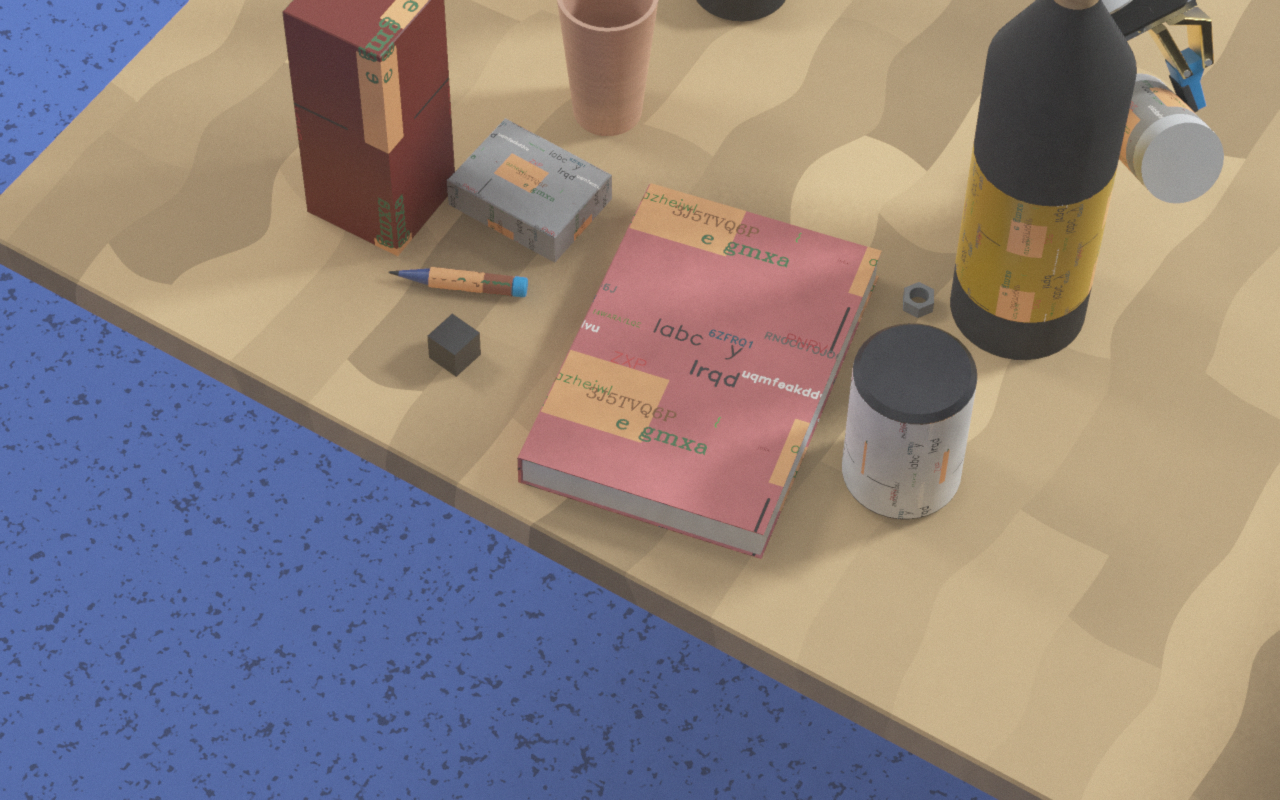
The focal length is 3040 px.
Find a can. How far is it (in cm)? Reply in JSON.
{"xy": [908, 420], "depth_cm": 178.5}
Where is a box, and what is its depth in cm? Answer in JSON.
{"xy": [529, 190], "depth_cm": 198.8}
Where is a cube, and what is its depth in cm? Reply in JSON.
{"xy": [454, 345], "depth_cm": 191.8}
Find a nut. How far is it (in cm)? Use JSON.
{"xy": [921, 293], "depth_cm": 197.0}
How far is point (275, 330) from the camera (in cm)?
195.3
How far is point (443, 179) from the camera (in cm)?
199.9
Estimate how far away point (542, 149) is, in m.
2.009
